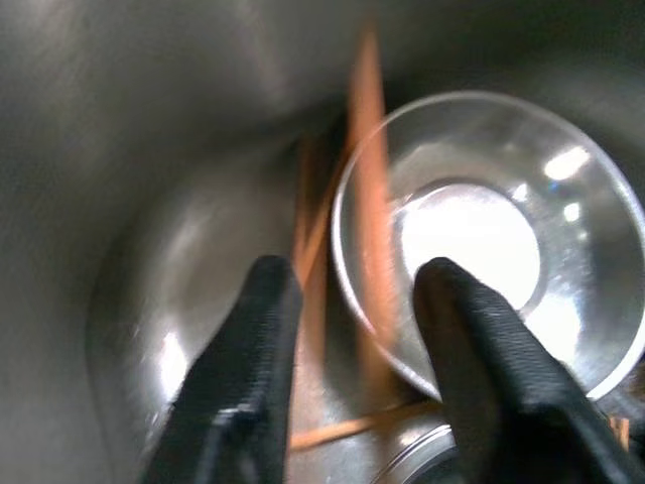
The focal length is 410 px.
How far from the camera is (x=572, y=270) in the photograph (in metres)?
0.236

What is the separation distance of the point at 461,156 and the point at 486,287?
0.188 meters

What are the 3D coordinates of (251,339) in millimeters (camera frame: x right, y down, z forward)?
(-12, 17, 68)

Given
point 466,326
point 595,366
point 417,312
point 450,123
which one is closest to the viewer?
point 466,326

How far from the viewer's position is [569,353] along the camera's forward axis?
21.3 cm

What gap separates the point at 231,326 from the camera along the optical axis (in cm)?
7.2

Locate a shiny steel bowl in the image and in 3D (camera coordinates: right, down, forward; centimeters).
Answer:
(493, 242), at (9.9, 0.3, 24.2)

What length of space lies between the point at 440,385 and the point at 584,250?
0.650 feet

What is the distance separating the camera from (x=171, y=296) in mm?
250

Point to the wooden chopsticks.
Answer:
[367, 203]

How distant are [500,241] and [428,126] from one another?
0.080 m

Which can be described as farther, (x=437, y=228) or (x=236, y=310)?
(x=437, y=228)

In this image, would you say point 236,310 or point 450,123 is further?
point 450,123

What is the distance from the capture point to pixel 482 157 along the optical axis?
9.84 inches

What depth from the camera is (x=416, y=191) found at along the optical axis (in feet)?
0.798

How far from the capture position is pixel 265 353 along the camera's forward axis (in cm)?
6.5

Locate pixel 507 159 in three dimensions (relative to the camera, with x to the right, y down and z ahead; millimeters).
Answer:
(111, -47, 249)

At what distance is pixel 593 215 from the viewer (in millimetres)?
237

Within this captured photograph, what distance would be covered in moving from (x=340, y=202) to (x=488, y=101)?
10.3 cm
